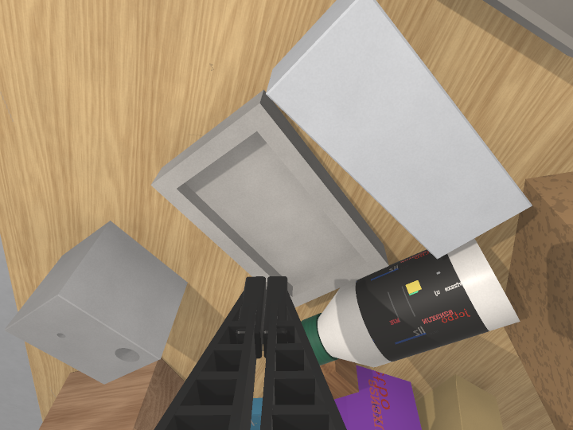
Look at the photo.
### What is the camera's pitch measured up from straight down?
37°.

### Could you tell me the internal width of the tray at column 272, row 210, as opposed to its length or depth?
5.2 cm.

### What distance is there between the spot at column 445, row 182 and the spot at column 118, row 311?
17.3 cm.

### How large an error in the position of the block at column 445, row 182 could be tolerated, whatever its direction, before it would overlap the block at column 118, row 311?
13.3 cm.

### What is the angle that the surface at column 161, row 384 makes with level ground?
90°.

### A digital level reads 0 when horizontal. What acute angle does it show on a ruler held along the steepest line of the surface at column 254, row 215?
0°.

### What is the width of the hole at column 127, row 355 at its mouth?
1.3 cm.

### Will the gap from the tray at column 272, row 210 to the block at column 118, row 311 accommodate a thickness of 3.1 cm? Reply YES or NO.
YES.

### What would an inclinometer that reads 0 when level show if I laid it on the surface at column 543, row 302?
90°.

